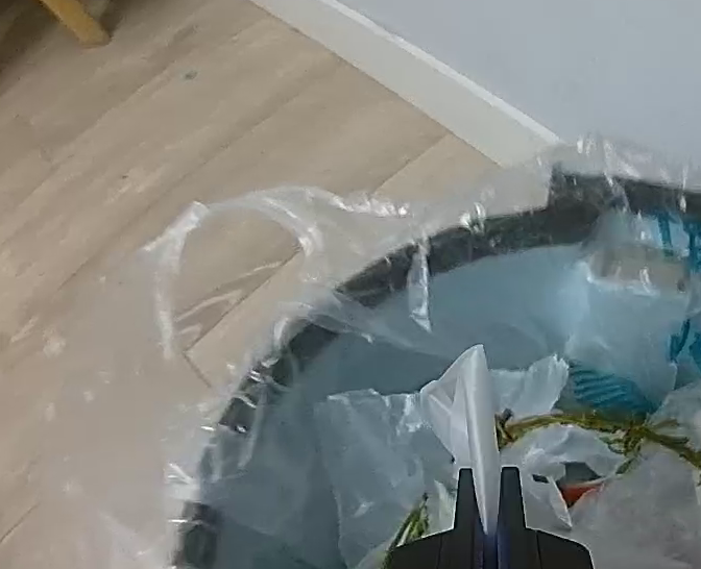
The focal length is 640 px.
Which one is farther, camera-wise: point column 316, row 411 or point column 0, row 298?

point column 0, row 298

what depth is point column 500, row 481 at
(in centimeters) A rough figure will do.

11

Which lies at a shorter distance from the camera: point column 631, row 343 or point column 6, row 399?

point column 631, row 343

Depth to point column 515, row 401, please. (in centimeters) A rough figure will do.

20

